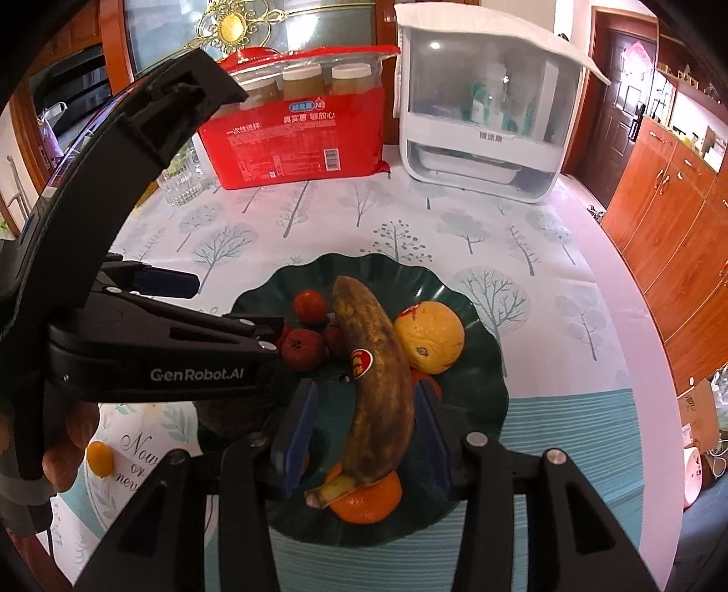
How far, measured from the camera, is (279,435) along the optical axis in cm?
7.9

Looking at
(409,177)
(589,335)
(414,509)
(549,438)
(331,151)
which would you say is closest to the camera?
(414,509)

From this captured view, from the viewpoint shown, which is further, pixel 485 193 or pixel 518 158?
pixel 485 193

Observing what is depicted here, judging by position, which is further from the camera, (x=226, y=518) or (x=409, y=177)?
(x=409, y=177)

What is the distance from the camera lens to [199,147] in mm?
401

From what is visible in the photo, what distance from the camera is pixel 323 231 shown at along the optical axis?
33.0 centimetres

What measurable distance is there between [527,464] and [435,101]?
1.314 feet

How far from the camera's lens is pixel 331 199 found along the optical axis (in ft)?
1.223

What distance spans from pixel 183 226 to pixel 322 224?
0.244m

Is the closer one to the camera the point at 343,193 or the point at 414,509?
the point at 414,509

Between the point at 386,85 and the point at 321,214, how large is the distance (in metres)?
0.289

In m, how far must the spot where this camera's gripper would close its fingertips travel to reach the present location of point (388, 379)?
0.025

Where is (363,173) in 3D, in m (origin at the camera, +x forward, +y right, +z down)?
(0.406, -0.002, -0.223)

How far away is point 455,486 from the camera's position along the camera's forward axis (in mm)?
63

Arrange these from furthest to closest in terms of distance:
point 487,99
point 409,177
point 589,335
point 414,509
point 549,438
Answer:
1. point 409,177
2. point 487,99
3. point 589,335
4. point 549,438
5. point 414,509

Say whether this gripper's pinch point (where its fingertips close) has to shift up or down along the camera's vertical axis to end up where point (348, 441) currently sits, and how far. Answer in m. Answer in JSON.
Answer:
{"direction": "down", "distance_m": 0.032}

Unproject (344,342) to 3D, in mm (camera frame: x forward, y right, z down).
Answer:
(187, -14, 20)

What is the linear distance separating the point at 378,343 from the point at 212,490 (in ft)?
0.401

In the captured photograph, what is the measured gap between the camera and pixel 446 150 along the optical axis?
33.9 cm

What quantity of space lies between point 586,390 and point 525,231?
0.750 ft

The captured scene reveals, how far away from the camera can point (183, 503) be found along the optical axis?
0.153ft

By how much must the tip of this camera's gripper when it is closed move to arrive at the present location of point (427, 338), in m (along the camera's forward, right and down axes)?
(0.053, 0.041, -0.020)

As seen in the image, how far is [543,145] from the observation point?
10.77 inches

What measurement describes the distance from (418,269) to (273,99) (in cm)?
31.6

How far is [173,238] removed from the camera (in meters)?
0.349

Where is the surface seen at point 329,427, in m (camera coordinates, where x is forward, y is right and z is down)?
(0.190, -0.026, 0.083)

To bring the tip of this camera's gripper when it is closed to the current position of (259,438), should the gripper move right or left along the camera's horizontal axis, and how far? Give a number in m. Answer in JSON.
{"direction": "left", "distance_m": 0.034}
